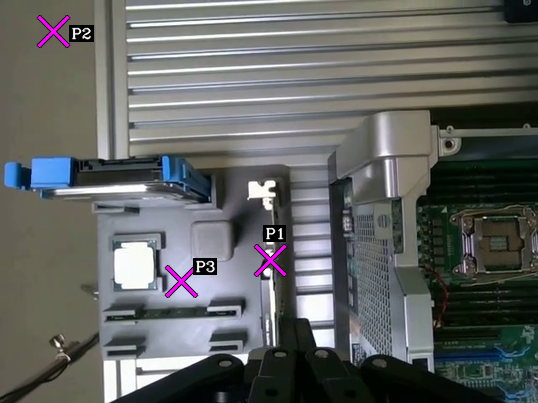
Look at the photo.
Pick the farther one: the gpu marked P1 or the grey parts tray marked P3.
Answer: The grey parts tray is further away.
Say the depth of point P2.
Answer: About 132.2 centimetres from the camera.
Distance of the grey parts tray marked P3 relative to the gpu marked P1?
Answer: Roughly 12.5 centimetres in a straight line.
